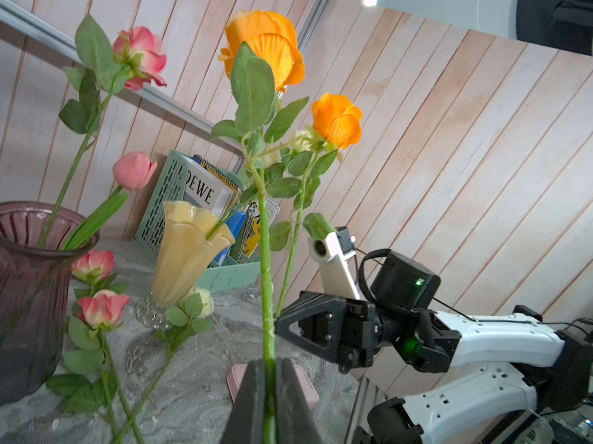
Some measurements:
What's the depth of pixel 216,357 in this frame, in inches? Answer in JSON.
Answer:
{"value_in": 20}
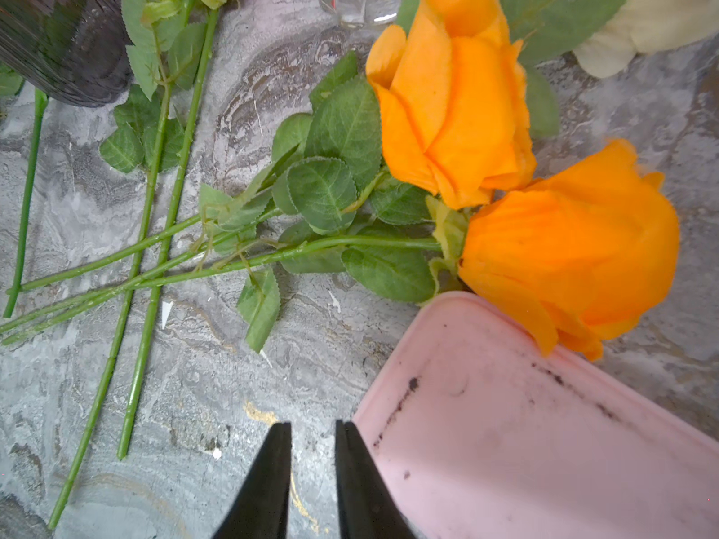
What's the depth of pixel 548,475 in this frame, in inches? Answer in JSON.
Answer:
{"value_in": 5}
